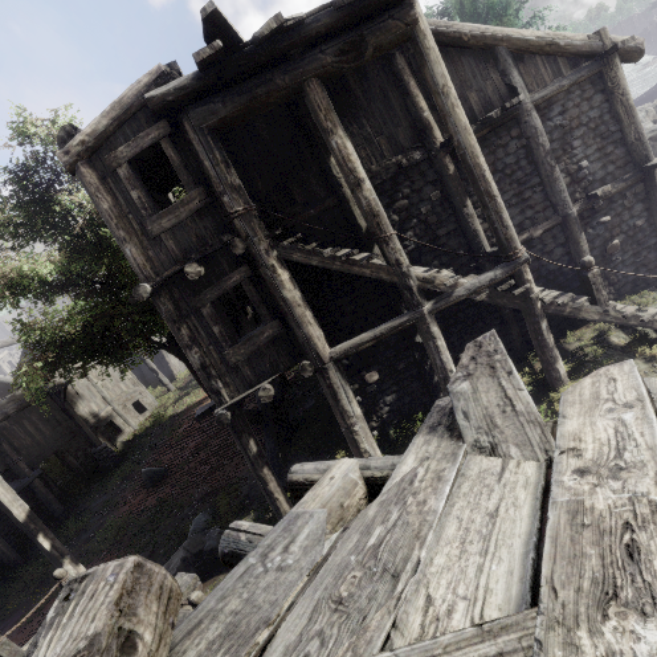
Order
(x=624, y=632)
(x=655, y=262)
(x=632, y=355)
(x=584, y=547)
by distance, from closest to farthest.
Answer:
1. (x=624, y=632)
2. (x=584, y=547)
3. (x=632, y=355)
4. (x=655, y=262)

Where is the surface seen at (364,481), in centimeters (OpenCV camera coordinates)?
(27, 111, 295)

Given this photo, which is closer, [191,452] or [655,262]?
[655,262]

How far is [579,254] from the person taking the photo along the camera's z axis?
11012mm

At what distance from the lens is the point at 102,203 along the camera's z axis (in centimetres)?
829

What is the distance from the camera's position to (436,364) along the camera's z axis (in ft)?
29.7

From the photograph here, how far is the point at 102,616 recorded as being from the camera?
1.40 metres

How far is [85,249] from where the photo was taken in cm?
1404

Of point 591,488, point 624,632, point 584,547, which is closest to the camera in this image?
point 624,632

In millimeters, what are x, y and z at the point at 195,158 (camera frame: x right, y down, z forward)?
(-2435, -3119, 8384)

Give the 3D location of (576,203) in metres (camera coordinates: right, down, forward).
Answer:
(6.50, -3.22, 10.88)

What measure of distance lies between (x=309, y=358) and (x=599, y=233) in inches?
338

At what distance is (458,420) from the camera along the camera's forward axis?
2764mm

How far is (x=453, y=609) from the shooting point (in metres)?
1.43

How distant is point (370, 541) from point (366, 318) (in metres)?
9.15

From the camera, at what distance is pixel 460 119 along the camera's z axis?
8.34 m

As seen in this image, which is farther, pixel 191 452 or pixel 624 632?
pixel 191 452

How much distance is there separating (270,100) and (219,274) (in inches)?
131

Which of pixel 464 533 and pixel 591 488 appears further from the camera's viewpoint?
pixel 464 533

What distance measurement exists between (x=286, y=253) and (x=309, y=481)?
6.00 m

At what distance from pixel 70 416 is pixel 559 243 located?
21.9 meters

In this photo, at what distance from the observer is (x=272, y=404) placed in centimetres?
1382

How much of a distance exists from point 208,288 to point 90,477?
18199 millimetres
